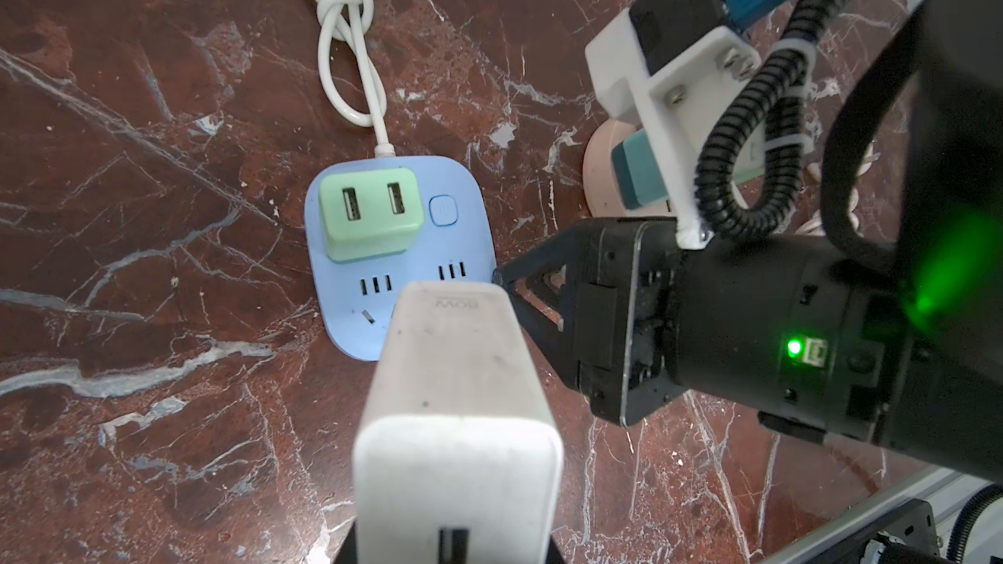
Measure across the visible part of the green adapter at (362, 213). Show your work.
Actual size ≈ 4.0 cm
Edge pixels: (322, 220), (421, 205)
Size in the image = √((421 - 322)² + (220 - 205)²) = 100 px
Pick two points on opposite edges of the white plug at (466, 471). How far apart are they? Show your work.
Actual size ≈ 3.1 cm
Edge pixels: (353, 471), (561, 471)
Size in the image = 561 - 353 = 208 px
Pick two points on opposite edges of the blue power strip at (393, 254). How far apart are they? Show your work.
Actual size ≈ 9.8 cm
Edge pixels: (313, 271), (491, 235)
Size in the image = √((491 - 313)² + (271 - 235)²) = 182 px
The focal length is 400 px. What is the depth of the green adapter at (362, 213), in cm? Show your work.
Distance = focal length · actual size / size in the image = 400 · 4.0 / 100 = 16.0 cm
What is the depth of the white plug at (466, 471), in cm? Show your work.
Distance = focal length · actual size / size in the image = 400 · 3.1 / 208 = 6.0 cm
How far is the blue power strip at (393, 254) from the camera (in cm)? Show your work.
Distance = focal length · actual size / size in the image = 400 · 9.8 / 182 = 21.5 cm
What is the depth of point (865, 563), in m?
0.349
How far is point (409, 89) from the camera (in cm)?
25.1
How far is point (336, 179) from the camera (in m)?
0.157
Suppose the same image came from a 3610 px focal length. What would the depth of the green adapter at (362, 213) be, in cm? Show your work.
Distance = focal length · actual size / size in the image = 3610 · 4.0 / 100 = 144.4 cm
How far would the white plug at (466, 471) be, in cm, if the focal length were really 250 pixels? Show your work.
Distance = focal length · actual size / size in the image = 250 · 3.1 / 208 = 3.7 cm
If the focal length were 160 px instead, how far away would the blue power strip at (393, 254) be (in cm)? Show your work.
Distance = focal length · actual size / size in the image = 160 · 9.8 / 182 = 8.6 cm
